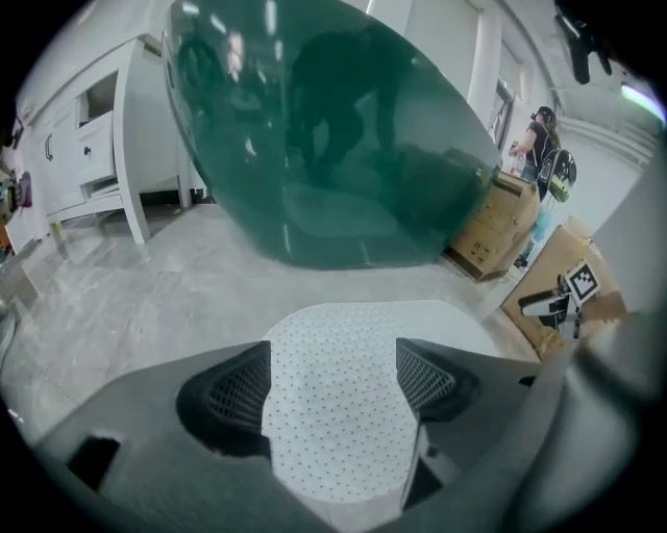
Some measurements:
Distance of the dark green tub at 335,136 from the lens, in inches? Just the number. Answer: 8.8
Out of the spot at pixel 195,243 and the spot at pixel 301,356, which is closer in? Answer: spot at pixel 301,356
6 in: is the spot at pixel 289,176 farther than that from the camera? Answer yes or no. Answer: yes
how far between the spot at pixel 195,209 and the dark green tub at 335,136
Give it in inches. Just the number. Answer: 33.2
Which is nearer in depth, the spot at pixel 263,302 or the spot at pixel 281,340? Answer: spot at pixel 281,340
In this image, is the spot at pixel 394,310 over 10 in away from the camera? Answer yes or no. Answer: yes
Estimate how far from the lens the spot at pixel 195,209 is. Give it in inches. Just the number. Answer: 24.9
How far would I have to move to get from the spot at pixel 301,356 to the spot at pixel 195,243 in a straight line, in inches? Just the number. Answer: 20.7
